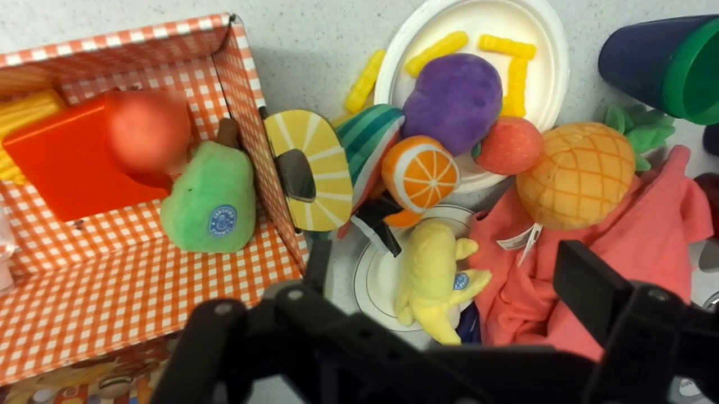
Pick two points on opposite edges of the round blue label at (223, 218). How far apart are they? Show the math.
Real size: about 2.4 cm
Edge pixels: (220, 237), (226, 204)
Size in pixels = sqrt((226 - 220)^2 + (237 - 204)^2) = 34 px
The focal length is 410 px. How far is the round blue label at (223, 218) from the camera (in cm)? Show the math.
Distance from the camera = focal length * real size / size in pixels = 410 * 2.4 / 34 = 28.9 cm
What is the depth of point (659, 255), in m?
0.399
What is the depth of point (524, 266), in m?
0.414
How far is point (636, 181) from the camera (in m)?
0.410
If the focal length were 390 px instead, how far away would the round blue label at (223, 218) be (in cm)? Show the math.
Distance from the camera = focal length * real size / size in pixels = 390 * 2.4 / 34 = 27.5 cm
